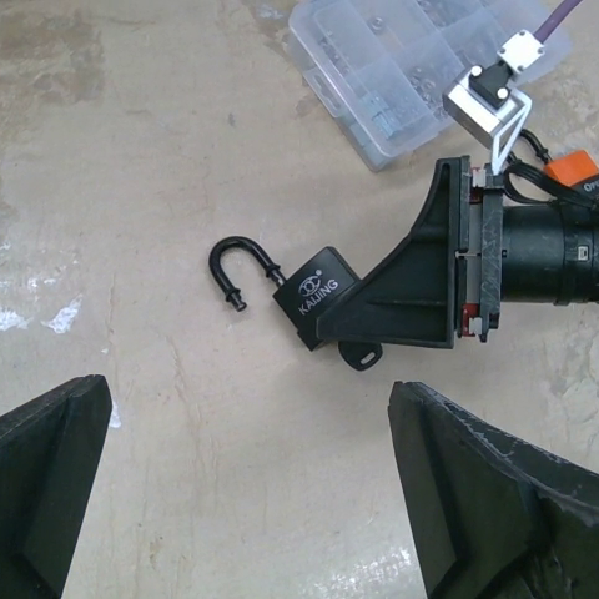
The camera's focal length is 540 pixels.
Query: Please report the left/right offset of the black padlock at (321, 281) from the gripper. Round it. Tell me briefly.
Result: Should be 4 cm to the right.
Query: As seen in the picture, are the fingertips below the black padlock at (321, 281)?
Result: Yes.
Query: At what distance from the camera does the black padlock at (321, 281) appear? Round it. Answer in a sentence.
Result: That's 36 cm.
